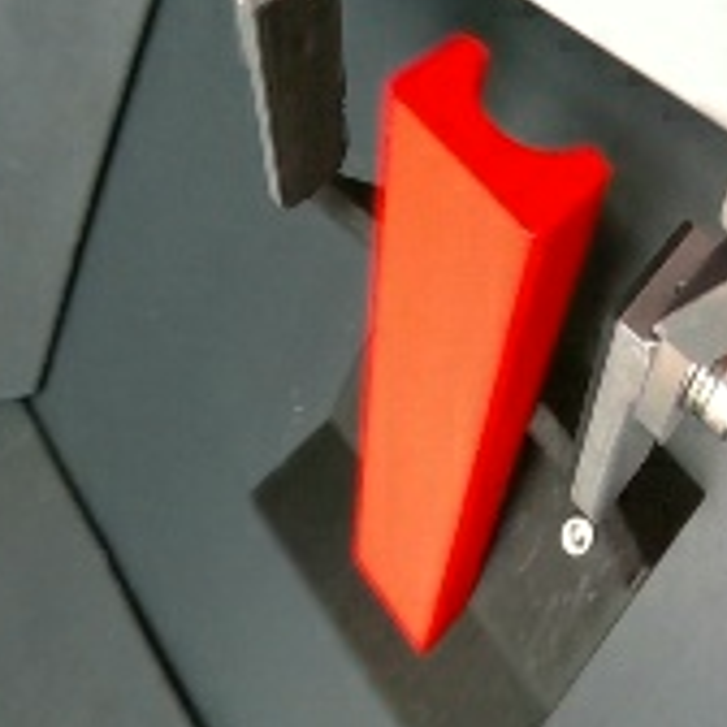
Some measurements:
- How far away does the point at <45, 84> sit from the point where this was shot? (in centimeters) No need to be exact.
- ~34 cm
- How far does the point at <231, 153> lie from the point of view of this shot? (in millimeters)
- ~312 mm
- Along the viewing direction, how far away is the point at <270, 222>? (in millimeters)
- ~300 mm
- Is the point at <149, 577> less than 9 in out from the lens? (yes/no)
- no
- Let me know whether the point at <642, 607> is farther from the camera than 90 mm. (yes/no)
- yes
